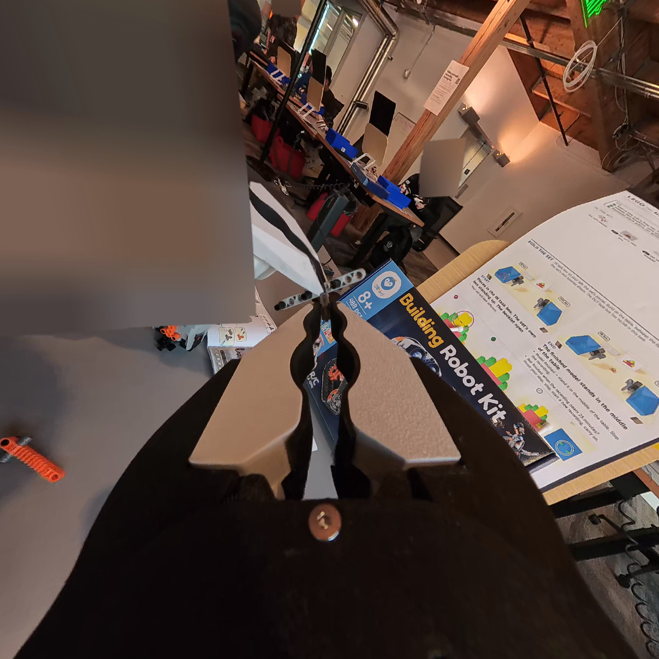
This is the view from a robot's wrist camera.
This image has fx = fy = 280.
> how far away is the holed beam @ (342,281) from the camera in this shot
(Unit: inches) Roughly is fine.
Maybe 8 in.
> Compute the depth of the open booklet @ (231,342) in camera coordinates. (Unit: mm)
Close to 437 mm.
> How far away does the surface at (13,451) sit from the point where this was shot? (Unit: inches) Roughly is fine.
Around 9 in.
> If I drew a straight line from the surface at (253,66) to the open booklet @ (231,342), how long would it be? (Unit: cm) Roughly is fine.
Around 542 cm, point to point.
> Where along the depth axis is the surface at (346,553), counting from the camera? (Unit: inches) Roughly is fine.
Close to 2 in.
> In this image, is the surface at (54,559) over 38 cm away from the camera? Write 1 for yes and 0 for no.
0
